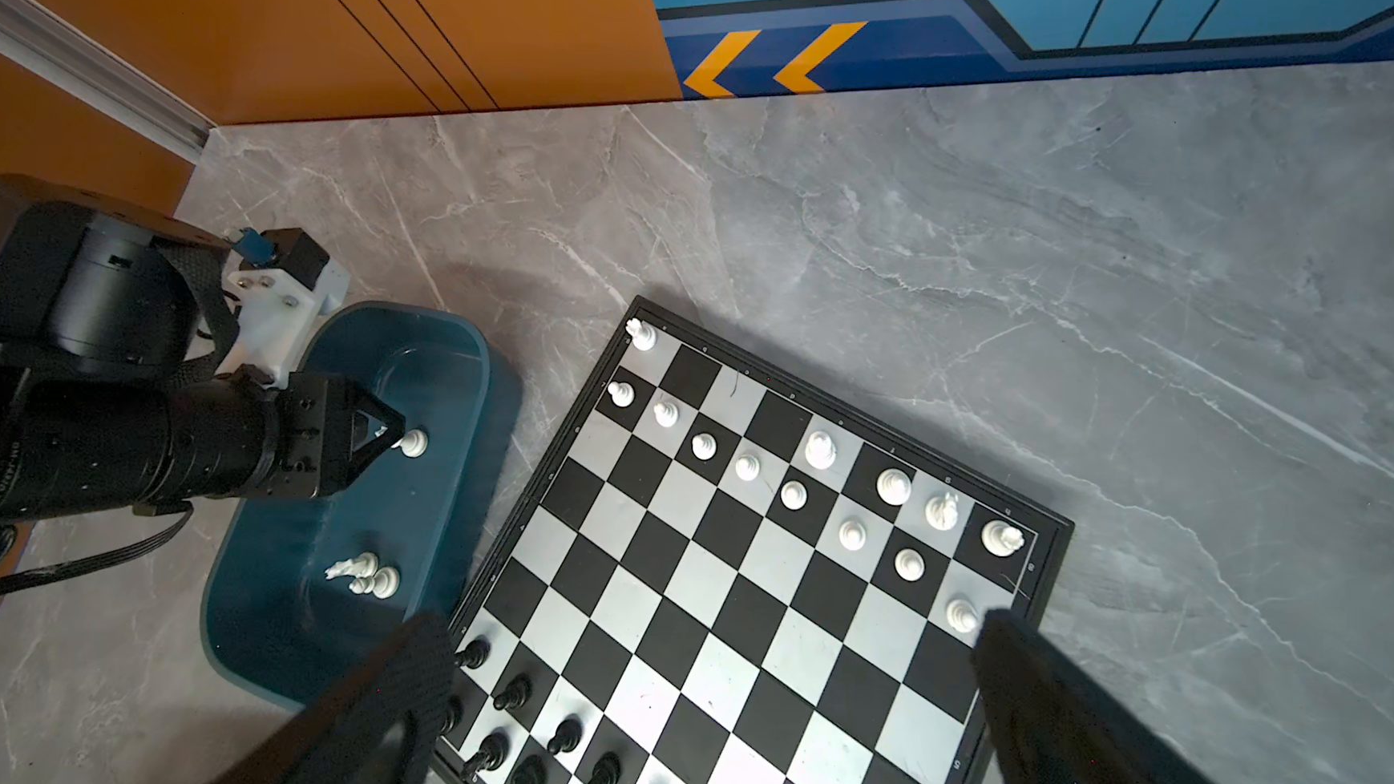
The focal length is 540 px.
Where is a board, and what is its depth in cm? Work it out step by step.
Pixel: (747, 659)
Endpoints: (504, 527), (980, 776)
Size in pixels = √((980 − 504)² + (776 − 527)²) = 537 px
Physical size ≈ 31.7 cm
Distance from the camera = focal length × physical size ÷ size in pixels = 540 × 31.7 ÷ 537 = 31.9 cm
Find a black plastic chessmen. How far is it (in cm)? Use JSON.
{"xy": [608, 766], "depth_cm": 31.7}
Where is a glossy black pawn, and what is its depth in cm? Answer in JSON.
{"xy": [565, 739], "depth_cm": 32.2}
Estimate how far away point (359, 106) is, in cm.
59.0
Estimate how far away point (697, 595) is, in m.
0.341
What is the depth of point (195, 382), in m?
0.264
